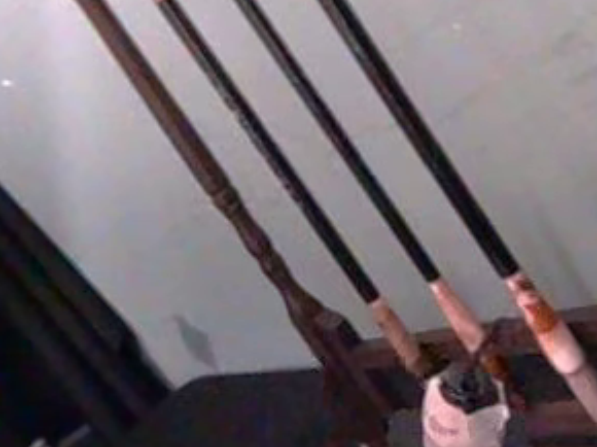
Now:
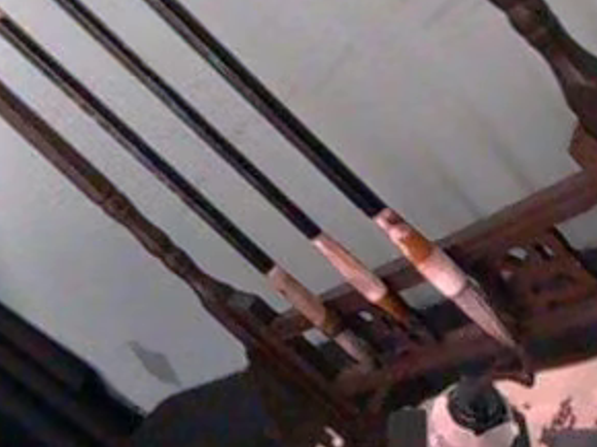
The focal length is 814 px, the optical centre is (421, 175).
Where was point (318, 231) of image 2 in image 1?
[436, 276]
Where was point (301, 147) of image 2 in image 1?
[448, 191]
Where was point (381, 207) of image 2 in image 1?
[515, 269]
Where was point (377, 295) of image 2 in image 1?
[478, 349]
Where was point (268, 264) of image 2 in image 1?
[373, 295]
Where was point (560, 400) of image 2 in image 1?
out of view
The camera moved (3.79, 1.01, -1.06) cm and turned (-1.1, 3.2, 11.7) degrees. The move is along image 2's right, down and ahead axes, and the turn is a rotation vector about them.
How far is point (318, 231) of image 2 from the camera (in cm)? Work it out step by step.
Match in image 1: (436, 276)
Lens distortion: small
Corrected for the turn = (436, 276) rotated by (1.1, -3.2, -11.7) degrees = (409, 260)
Parallax in x = 409 - 318 = 91 px
Pixels from centre = 409 - 421 = -12 px
Depth = (focal length · move right - pixels from centre · move ahead) / parallax = (814 · 3.79 - (-12) · (-1.06)) / 91 = (3085.06 - 12.72) / 91 = 3072.34 / 91 = 33.8 cm
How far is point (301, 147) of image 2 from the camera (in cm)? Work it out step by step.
Match in image 1: (448, 191)
Lens distortion: small
Corrected for the turn = (448, 191) rotated by (1.1, -3.2, -11.7) degrees = (404, 174)
Parallax in x = 404 - 301 = 103 px
Pixels from centre = 404 - 421 = -17 px
Depth = (focal length · move right - pixels from centre · move ahead) / parallax = (814 · 3.79 - (-17) · (-1.06)) / 103 = (3085.06 - 18.02) / 103 = 3067.04 / 103 = 29.8 cm
